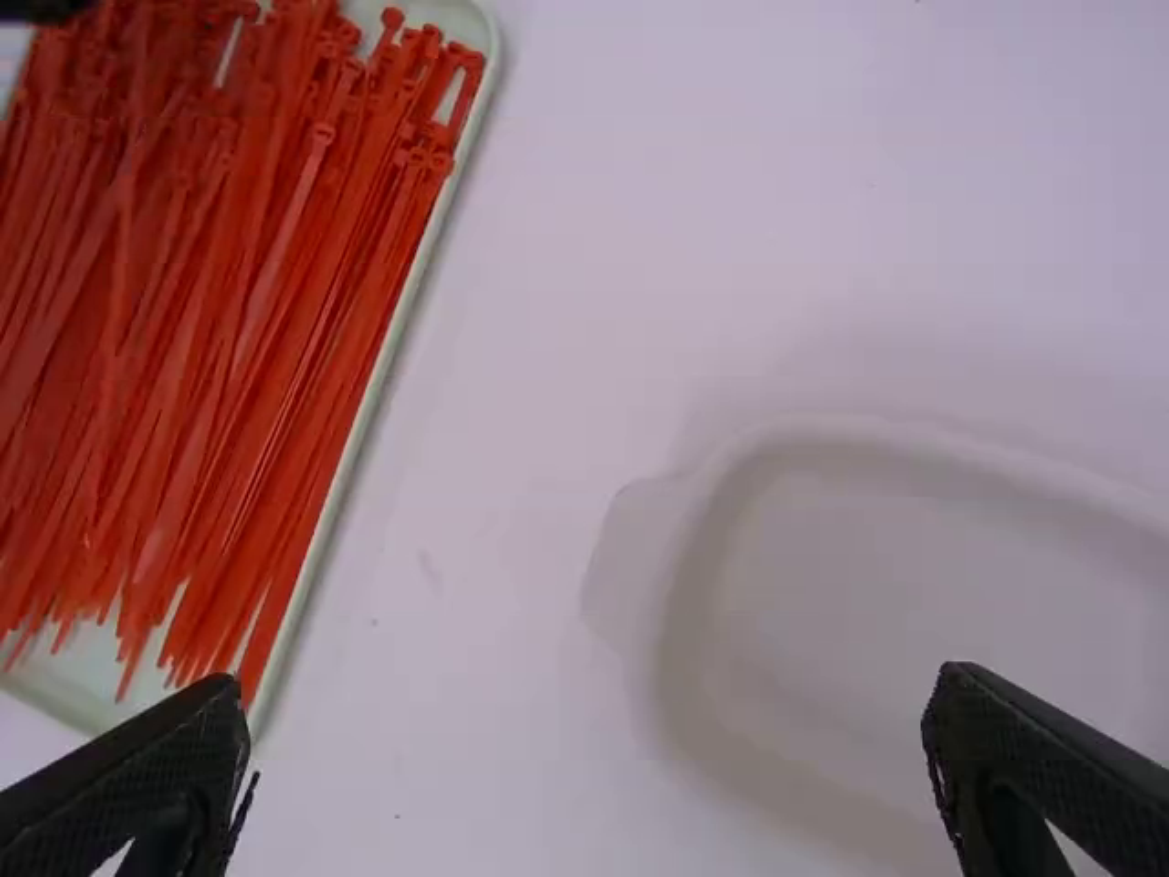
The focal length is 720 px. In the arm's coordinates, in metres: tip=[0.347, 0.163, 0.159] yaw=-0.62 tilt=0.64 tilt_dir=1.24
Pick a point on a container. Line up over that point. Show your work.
Container: pixel (879, 605)
Going straight down, the gripper lands at: (695, 609)
Gap right in the image ≈ 0.068 m
Gap up in the image ≈ 0.001 m
Image right, in the arm's axes = (cos(yaw), sin(yaw)) = (cos(-0.62), sin(-0.62)) = (0.814, -0.581)
Image up, in the arm's axes = (-sin(yaw), cos(yaw)) = (0.581, 0.814)
Move = gap right × image right + gap up × image up = 0.068 × (0.814, -0.581) + 0.001 × (0.581, 0.814) = (0.056, -0.039) m
Target = tip + move = (0.347, 0.163) + (0.056, -0.039) = (0.403, 0.124) m
Length of the move = √(0.056² + (-0.039)²) = 0.068 m
Lined up before moving (within 0.02 m)? 0.068 ≥ 0.02, so no
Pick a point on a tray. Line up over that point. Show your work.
Tray: pixel (83, 693)
Going straight down, the gripper lands at: (695, 609)
Gap right in the image ≈ -0.287 m
Gap up in the image ≈ -0.042 m
Image right, in the arm's axes = (cos(yaw), sin(yaw)) = (cos(-0.62), sin(-0.62)) = (0.814, -0.581)
Image up, in the arm's axes = (-sin(yaw), cos(yaw)) = (0.581, 0.814)
Move = gap right × image right + gap up × image up = -0.287 × (0.814, -0.581) + (-0.042) × (0.581, 0.814) = (-0.258, 0.133) m
Target = tip + move = (0.347, 0.163) + (-0.258, 0.133) = (0.089, 0.296) m
Length of the move = √((-0.258)² + 0.133²) = 0.290 m
Lined up before moving (within 0.02 m)? 0.290 ≥ 0.02, so no
